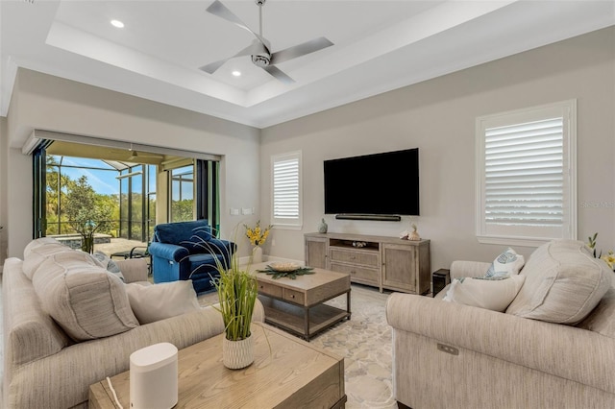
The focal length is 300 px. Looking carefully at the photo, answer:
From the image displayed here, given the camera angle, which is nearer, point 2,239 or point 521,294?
point 521,294

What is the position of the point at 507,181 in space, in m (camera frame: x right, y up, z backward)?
(2.31, 0.26, -3.41)

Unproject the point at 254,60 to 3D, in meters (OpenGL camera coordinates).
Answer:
(-0.52, 1.42, -2.91)

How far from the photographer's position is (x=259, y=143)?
6.35 meters

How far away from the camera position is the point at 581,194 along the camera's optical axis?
3.00 metres

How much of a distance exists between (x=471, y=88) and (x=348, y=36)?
166 centimetres

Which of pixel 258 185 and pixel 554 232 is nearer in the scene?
pixel 554 232

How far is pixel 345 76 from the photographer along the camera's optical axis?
4062 millimetres

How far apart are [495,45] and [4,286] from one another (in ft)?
15.6

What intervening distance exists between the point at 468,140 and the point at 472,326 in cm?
296

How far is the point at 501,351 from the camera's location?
1327 mm

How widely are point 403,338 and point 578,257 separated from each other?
93 centimetres

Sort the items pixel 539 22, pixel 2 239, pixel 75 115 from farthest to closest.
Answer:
pixel 2 239 > pixel 75 115 > pixel 539 22

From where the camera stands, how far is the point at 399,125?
170 inches

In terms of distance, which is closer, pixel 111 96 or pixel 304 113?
pixel 111 96

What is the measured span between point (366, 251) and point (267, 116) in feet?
10.8

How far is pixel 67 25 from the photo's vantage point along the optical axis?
10.9 ft

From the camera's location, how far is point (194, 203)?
5.75 m

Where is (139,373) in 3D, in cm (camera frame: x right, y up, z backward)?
(-51, -52, -90)

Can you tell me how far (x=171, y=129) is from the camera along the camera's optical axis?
16.0 ft

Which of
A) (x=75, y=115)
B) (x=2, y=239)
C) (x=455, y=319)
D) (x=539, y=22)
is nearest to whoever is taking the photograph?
(x=455, y=319)

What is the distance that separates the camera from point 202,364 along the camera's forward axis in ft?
3.99

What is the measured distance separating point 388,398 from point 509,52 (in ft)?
12.4
